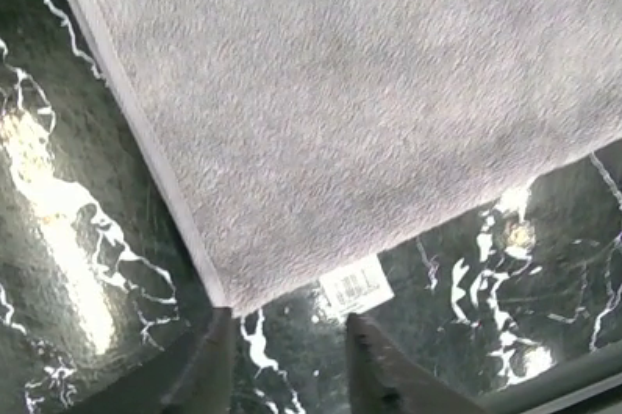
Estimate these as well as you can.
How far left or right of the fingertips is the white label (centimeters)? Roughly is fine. 3 right
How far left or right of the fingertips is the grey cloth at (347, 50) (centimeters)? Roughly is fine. 2 right
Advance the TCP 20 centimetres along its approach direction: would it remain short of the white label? Nope
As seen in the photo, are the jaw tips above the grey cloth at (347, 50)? Nope
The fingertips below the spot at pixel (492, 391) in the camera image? Nope
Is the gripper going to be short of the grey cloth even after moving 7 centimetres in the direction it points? Yep
